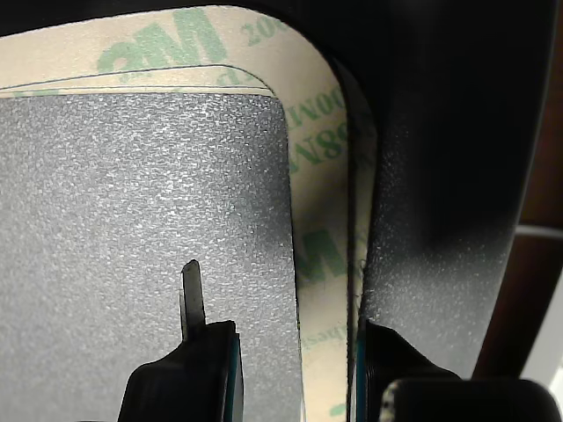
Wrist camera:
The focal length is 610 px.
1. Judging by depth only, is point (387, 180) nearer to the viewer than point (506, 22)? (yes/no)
No.
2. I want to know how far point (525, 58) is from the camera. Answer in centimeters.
10.8 cm.
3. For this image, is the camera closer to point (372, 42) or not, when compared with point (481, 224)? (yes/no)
Yes.
